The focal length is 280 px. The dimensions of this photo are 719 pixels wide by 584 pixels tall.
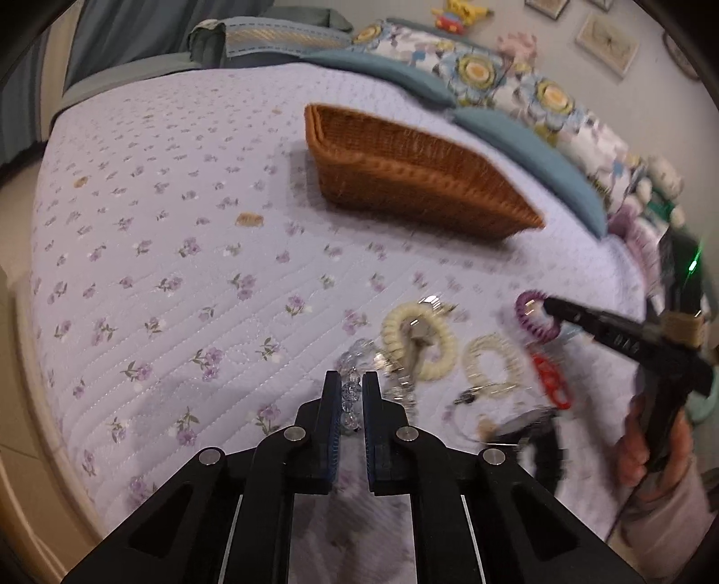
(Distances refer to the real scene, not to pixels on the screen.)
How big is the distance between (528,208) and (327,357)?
1.051 feet

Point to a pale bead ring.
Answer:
[472,360]

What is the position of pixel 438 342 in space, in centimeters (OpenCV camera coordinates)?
(5.8, 2.4, 18.3)

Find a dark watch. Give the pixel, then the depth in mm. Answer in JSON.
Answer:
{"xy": [521, 422], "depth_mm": 135}

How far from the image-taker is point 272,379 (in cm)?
13.3

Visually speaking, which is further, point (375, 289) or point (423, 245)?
point (423, 245)

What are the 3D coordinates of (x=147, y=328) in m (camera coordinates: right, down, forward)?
(-0.114, 0.012, 0.122)

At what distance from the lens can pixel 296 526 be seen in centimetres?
9.3

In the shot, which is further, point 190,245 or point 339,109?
point 339,109

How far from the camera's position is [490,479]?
0.057 m

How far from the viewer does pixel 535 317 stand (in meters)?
0.236

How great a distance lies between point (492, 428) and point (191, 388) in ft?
0.593

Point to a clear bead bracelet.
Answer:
(357, 354)

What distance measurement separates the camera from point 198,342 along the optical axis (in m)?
0.130

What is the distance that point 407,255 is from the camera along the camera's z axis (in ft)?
0.762

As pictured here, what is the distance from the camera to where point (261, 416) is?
0.393 feet

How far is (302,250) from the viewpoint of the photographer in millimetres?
194

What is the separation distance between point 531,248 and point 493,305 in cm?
19.6

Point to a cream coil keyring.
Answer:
(443,360)

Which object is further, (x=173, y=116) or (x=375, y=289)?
(x=173, y=116)

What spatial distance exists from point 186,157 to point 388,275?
9.77 inches
